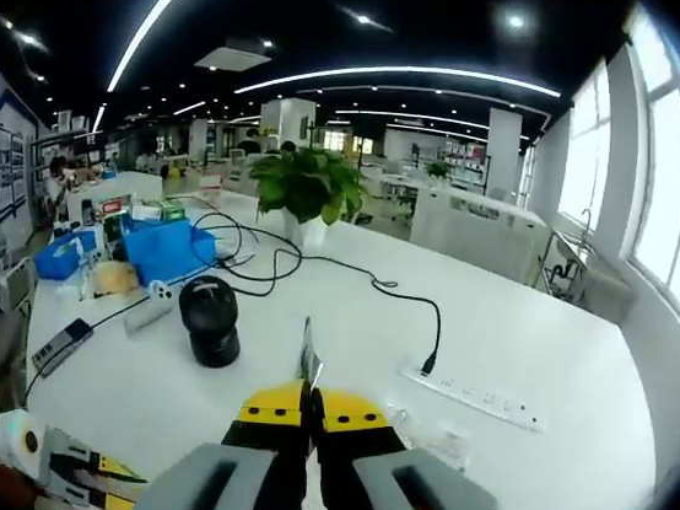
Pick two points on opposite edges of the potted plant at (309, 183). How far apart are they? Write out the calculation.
True size ≈ 22.5 cm
Edges: (283, 211), (336, 155)
Apparent size = sqrt((336 - 283)^2 + (211 - 155)^2) = 77 px
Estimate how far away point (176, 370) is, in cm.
33.6
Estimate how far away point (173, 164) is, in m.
5.424
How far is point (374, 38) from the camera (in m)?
2.428
